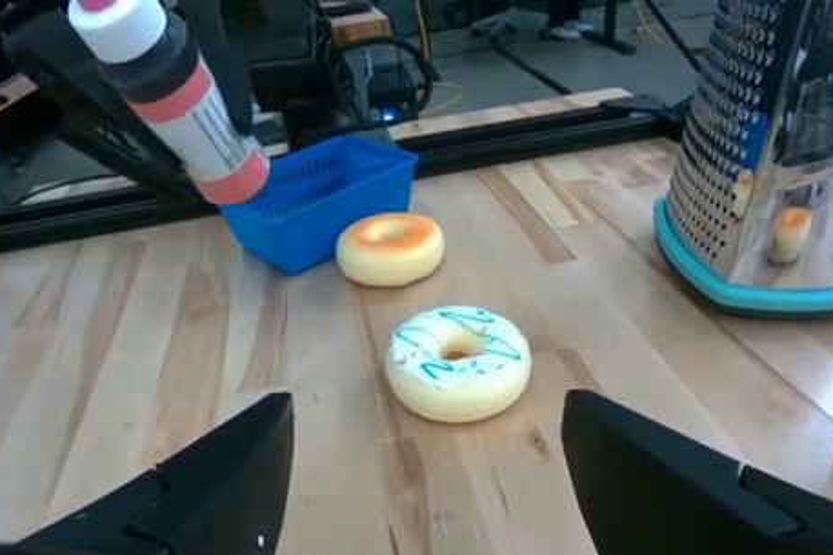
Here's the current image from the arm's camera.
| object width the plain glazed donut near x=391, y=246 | 7.9 centimetres |
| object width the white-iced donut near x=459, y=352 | 7.8 centimetres |
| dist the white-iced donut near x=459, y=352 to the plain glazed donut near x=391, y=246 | 12.3 centimetres |
